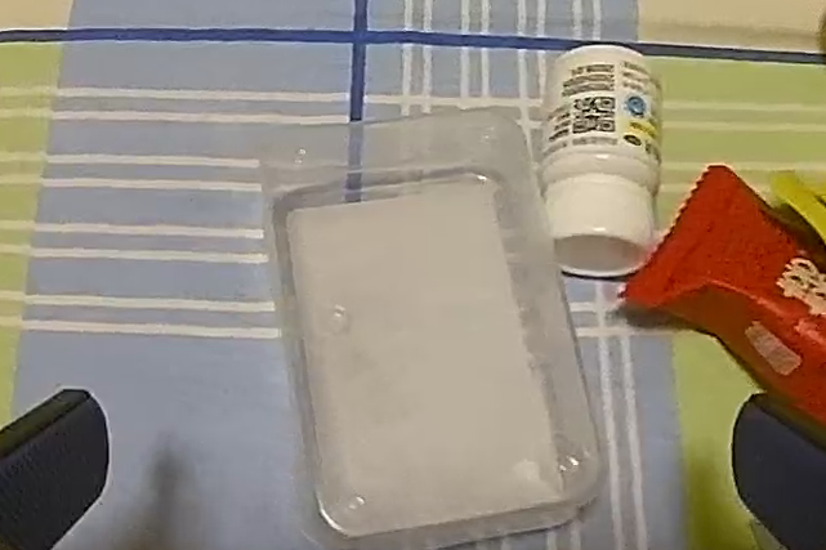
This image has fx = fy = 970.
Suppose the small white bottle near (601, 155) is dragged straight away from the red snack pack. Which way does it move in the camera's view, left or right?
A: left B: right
A: left
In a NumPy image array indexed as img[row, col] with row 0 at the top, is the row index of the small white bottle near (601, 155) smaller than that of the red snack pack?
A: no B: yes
B: yes
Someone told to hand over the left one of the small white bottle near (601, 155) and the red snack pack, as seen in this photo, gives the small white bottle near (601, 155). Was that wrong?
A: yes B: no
B: no
